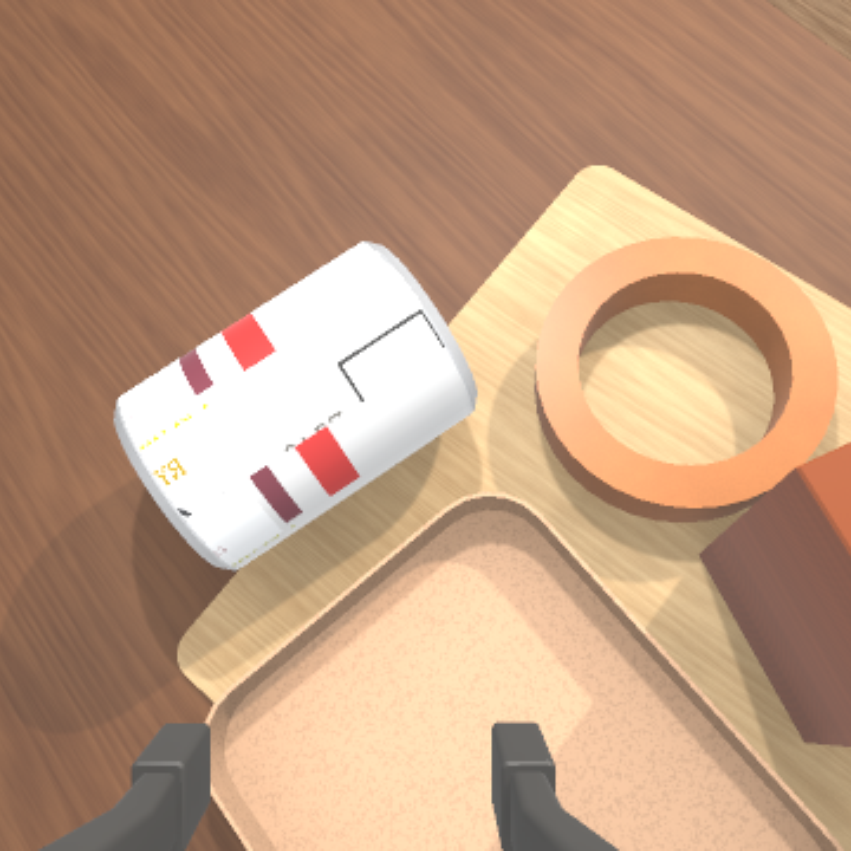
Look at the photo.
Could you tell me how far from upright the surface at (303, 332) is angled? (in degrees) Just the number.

82

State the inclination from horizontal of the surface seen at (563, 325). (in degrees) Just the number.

0

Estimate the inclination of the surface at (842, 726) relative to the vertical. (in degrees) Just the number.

0

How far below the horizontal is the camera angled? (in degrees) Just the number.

70

